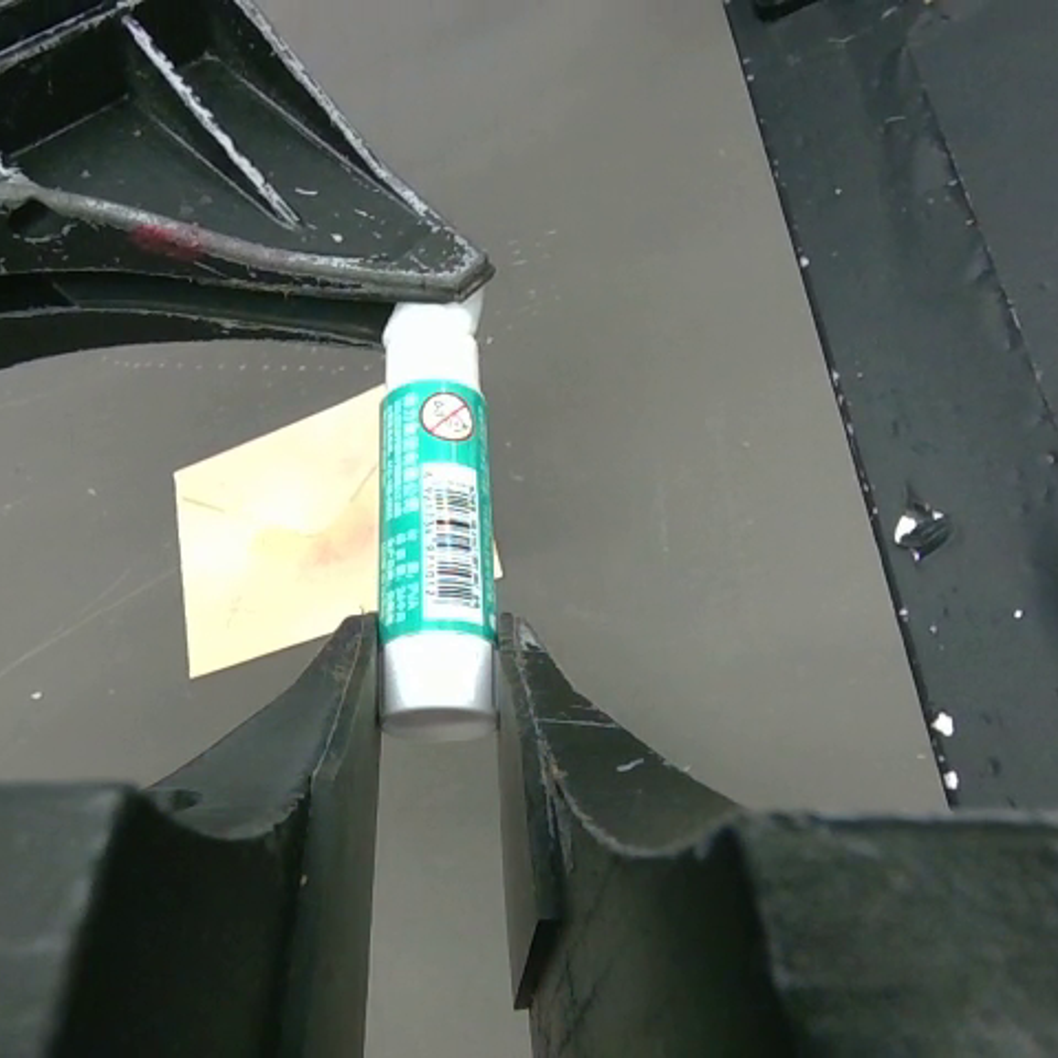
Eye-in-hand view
the small white-and-green cylindrical glue stick at pixel (x=435, y=490) aperture needed = 1.8 centimetres.
foreground pick, the small white-and-green cylindrical glue stick at pixel (x=435, y=490) vs the envelope at pixel (x=278, y=512) = The small white-and-green cylindrical glue stick.
